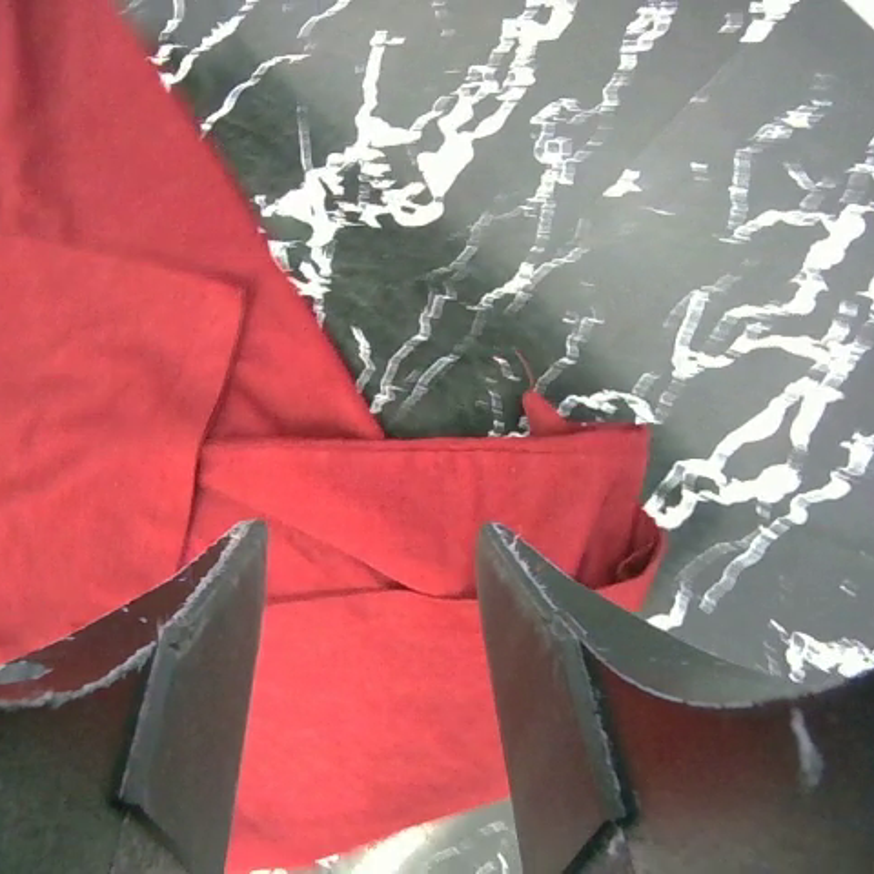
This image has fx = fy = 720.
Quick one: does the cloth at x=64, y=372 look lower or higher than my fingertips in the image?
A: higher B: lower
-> A
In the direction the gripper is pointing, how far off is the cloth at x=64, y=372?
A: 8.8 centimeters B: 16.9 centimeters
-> B
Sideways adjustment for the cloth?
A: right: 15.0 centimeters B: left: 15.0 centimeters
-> B
